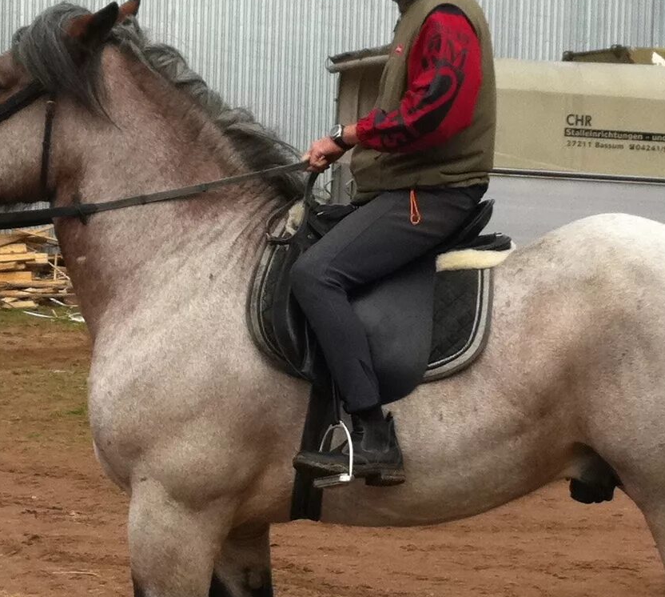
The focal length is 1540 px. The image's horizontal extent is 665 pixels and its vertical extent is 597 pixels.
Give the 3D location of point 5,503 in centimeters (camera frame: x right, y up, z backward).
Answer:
(-218, -136, -1023)

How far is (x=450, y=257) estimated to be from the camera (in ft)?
16.4

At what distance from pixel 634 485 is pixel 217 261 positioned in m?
1.54

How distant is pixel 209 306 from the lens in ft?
16.3

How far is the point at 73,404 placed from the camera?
13888 mm

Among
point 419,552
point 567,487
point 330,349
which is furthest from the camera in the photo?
point 567,487

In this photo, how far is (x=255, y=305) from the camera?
16.2 ft

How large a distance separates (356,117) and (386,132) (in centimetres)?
935

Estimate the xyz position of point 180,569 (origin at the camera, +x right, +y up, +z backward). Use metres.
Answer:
(-0.48, -0.85, -4.82)

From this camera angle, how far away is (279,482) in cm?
493

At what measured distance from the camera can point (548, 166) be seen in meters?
12.9

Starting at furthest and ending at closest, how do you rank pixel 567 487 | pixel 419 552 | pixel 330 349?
pixel 567 487 → pixel 419 552 → pixel 330 349

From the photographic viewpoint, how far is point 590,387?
4.85 meters

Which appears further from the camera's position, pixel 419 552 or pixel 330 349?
pixel 419 552

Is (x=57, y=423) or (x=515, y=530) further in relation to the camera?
(x=57, y=423)

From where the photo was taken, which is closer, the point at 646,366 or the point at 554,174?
the point at 646,366

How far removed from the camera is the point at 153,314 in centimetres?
498

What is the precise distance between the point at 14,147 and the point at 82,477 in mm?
6396

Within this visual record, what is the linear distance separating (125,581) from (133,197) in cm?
373

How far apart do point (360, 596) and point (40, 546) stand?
2.06 meters

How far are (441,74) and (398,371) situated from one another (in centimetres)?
92

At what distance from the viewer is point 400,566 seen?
8955 mm

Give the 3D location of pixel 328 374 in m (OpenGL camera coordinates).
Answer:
(-0.01, -0.24, -4.80)
